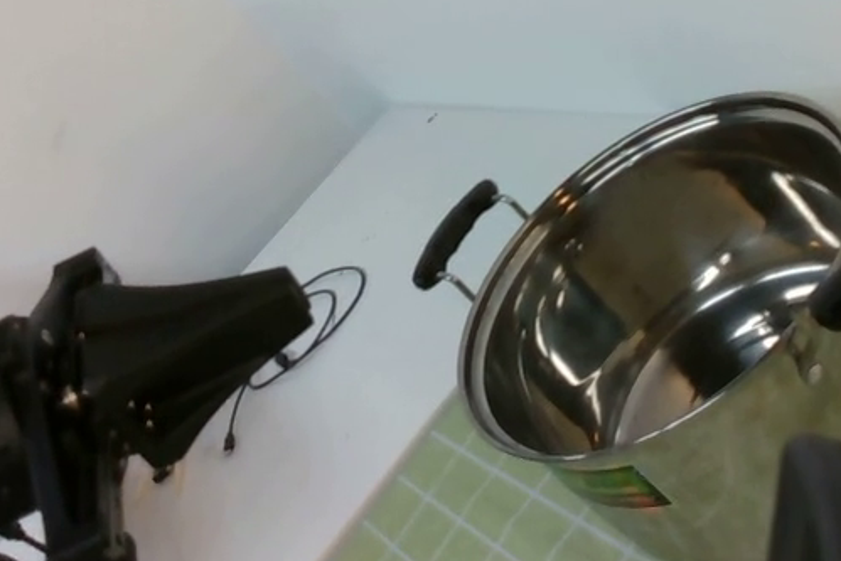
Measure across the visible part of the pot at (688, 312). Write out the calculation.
Actual span ≈ 22.5 cm
Edge pixels: (561, 480), (816, 106)
Span in pixels = √((816 - 561)² + (480 - 106)²) = 453 px
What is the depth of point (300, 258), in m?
1.219
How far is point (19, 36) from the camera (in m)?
1.269
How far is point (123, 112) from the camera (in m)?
1.363
